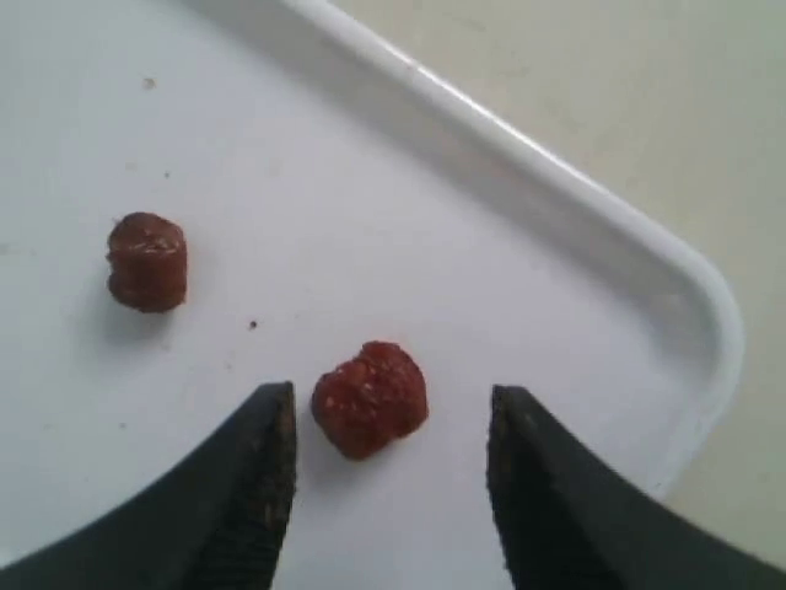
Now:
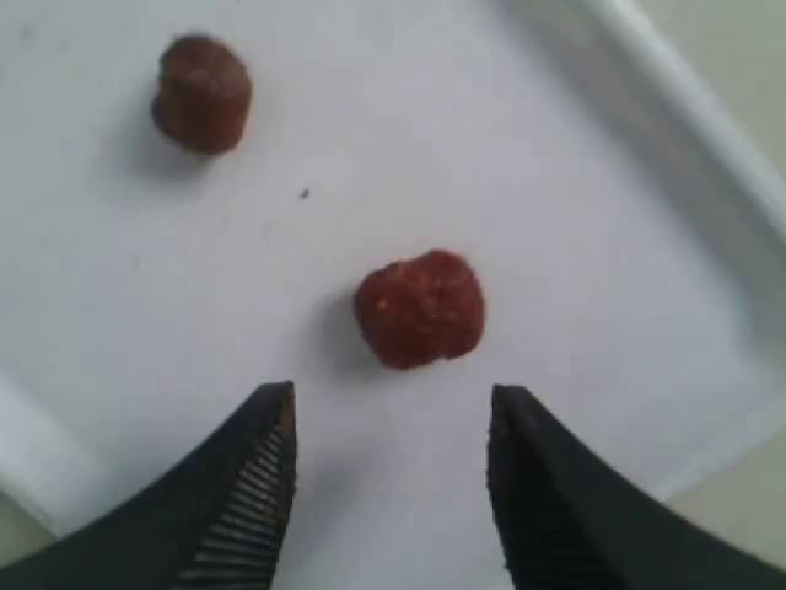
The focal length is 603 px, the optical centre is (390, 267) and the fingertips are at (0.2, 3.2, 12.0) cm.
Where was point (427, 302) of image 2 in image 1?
[366, 389]
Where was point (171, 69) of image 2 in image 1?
[118, 248]
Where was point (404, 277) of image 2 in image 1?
[344, 372]
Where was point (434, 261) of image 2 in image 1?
[366, 352]
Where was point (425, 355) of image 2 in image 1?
[378, 439]
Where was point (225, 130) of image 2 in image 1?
[173, 285]
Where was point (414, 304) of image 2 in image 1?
[356, 394]
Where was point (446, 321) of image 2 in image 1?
[385, 402]
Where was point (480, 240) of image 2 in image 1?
[411, 326]
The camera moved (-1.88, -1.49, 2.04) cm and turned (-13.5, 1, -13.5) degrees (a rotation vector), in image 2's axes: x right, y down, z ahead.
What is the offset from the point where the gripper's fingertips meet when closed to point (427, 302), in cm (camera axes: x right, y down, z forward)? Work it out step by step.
Match in image 1: (366, 389)
Lens distortion: small
With the camera's turn undone = (366, 389) rotated by (13.5, -1, 13.5) degrees = (345, 237)
Shift in x = 345 - 427 = -82 px
Pixels from centre = 345 - 390 = -45 px
Depth = (focal length × move right - pixels from centre × move ahead) / shift = (603 × (-1.88) - (-45) × 2.04) / (-82) = (-1133.64 - (-91.8)) / (-82) = -1041.84 / (-82) = 12.7 cm
Right of the camera = (x - centre x) × depth / focal length = (427 - 390) × 12.7 / 603 = 0.8 cm
Down from the camera = (y - centre y) × depth / focal length = (302 - 267) × 12.7 / 603 = 0.7 cm
From the fingertips = (right, down, depth) - fingertips = (0.8, 0.7, 12.7) - (0.2, 3.2, 12.0) = (0.6, -2.5, 0.7) cm
Between the fingers? no
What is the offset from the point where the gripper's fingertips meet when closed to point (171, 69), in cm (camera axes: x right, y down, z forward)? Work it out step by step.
Match in image 1: (118, 248)
Lens distortion: small
With the camera's turn undone = (118, 248) rotated by (13.5, -1, 13.5) degrees = (121, 33)
Shift in x = 121 - 171 = -50 px
Pixels from centre = 121 - 390 = -269 px
Depth = (focal length × move right - pixels from centre × move ahead) / shift = (603 × (-1.88) - (-269) × 2.04) / (-50) = (-1133.64 - (-548.76)) / (-50) = -584.88 / (-50) = 11.7 cm
Right of the camera = (x - centre x) × depth / focal length = (171 - 390) × 11.7 / 603 = -4.2 cm
Down from the camera = (y - centre y) × depth / focal length = (69 - 267) × 11.7 / 603 = -3.8 cm
From the fingertips = (right, down, depth) - fingertips = (-4.2, -3.8, 11.7) - (0.2, 3.2, 12.0) = (-4.4, -7.0, -0.3) cm
Between the fingers? no
